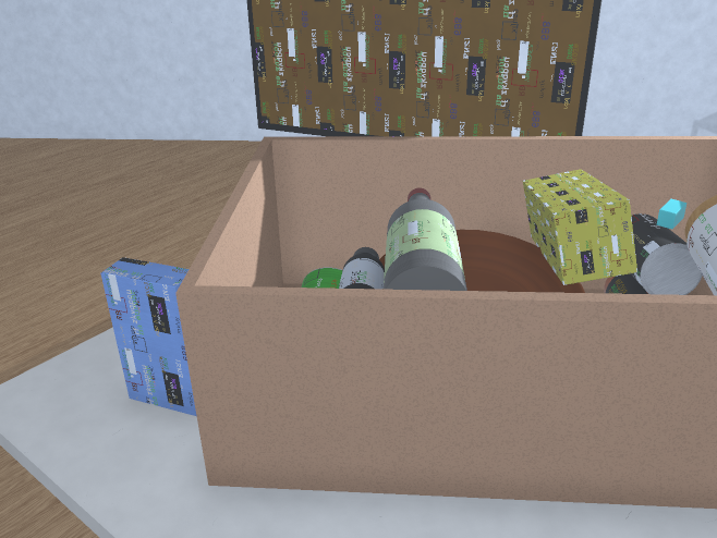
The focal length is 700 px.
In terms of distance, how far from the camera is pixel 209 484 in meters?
0.675

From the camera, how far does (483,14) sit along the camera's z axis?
3.168ft

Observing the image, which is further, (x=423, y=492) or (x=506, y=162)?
(x=506, y=162)

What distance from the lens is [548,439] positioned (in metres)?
0.619

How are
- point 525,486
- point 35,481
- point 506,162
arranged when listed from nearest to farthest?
point 525,486, point 506,162, point 35,481

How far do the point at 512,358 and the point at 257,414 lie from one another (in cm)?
23.1

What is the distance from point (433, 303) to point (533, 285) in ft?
0.851

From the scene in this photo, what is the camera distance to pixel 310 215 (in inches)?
37.61

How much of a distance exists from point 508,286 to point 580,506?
0.245m

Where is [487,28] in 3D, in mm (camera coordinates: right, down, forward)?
(178, -332, 972)

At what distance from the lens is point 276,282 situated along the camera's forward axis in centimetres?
95.5

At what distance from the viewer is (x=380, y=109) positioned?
1090 mm

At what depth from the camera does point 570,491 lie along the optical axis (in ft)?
2.125

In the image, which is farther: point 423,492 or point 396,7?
point 396,7

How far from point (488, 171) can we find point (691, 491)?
0.446 m

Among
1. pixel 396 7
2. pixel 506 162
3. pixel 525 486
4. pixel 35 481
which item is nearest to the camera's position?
pixel 525 486

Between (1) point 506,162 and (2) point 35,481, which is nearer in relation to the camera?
(1) point 506,162

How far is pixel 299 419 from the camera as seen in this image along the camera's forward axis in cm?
62.7

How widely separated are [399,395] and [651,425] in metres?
0.217

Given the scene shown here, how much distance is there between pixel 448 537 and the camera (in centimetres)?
62.0

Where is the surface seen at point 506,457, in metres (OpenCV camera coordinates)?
(0.133, 0.171, 0.633)

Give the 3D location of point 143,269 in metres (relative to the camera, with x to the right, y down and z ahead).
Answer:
(-0.223, 0.001, 0.715)

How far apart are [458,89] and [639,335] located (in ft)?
1.867
